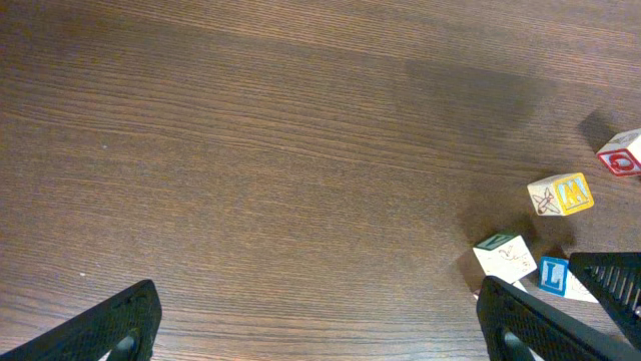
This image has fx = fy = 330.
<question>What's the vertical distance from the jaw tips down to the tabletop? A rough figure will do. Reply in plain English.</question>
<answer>I'd estimate 0.19 meters.</answer>
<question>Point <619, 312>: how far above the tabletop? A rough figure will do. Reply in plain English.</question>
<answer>Its height is 0.08 meters.</answer>
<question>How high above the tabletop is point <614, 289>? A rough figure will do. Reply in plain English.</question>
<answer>It's 0.07 meters up.</answer>
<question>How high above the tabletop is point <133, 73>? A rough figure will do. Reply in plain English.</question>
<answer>It's 0.00 meters up.</answer>
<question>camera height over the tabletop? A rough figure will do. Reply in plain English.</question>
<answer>The camera is at 0.29 meters.</answer>
